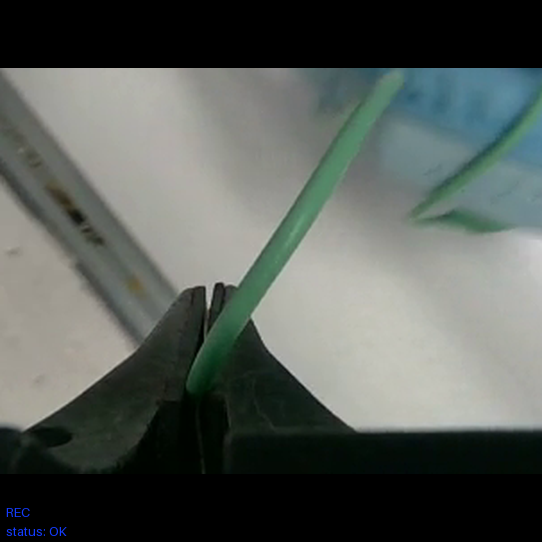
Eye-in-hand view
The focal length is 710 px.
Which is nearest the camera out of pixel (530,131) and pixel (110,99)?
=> pixel (530,131)
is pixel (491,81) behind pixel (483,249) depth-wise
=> no
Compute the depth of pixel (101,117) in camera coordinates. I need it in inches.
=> approximately 14.5 inches
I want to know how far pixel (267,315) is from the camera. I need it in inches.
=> approximately 14.7 inches
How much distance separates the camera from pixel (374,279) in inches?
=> approximately 14.5 inches
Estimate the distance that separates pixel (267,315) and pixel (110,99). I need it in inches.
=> approximately 5.6 inches
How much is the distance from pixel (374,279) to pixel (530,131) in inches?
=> approximately 6.7 inches
